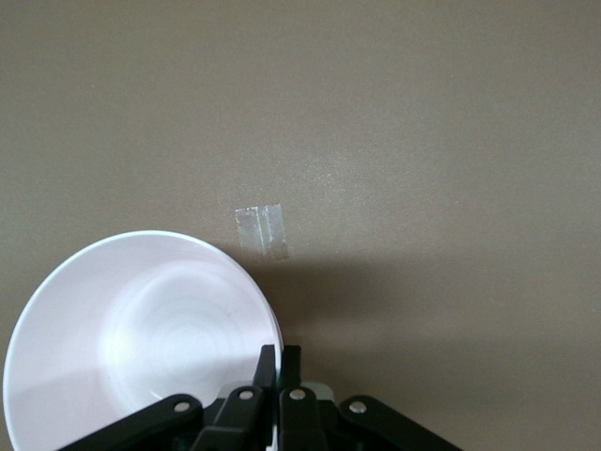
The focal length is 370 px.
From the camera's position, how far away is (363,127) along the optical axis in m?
0.190

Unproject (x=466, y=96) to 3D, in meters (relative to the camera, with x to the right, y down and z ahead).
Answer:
(0.086, -0.070, 0.190)

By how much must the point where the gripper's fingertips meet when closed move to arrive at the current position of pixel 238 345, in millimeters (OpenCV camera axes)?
(-24, -1, 27)

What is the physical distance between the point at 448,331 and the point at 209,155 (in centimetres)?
15.3

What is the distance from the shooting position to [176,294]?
19.2 centimetres

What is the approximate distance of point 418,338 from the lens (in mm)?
186

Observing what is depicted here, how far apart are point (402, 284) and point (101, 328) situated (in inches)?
6.06

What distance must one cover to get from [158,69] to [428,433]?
7.94 inches

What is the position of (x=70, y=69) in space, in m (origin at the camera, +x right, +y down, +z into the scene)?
(-0.124, -0.085, 0.192)

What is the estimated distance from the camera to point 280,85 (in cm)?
19.1

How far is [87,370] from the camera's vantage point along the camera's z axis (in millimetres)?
174

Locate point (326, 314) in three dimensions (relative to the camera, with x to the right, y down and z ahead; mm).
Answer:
(12, 44, 187)

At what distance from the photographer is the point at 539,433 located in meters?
0.184

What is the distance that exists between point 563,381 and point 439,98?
6.29 inches

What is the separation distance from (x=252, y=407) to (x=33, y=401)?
106 mm

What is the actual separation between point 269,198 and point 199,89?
69mm

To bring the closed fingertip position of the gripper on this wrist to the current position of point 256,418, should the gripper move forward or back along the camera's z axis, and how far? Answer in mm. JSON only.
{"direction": "back", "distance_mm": 59}

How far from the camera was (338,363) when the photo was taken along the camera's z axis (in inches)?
7.35

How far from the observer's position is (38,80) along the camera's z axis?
0.629 ft

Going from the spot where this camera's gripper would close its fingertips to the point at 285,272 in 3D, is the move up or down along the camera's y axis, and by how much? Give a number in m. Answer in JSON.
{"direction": "up", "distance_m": 0.040}

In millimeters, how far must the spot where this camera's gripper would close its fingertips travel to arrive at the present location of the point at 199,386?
57

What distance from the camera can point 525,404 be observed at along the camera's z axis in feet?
0.607
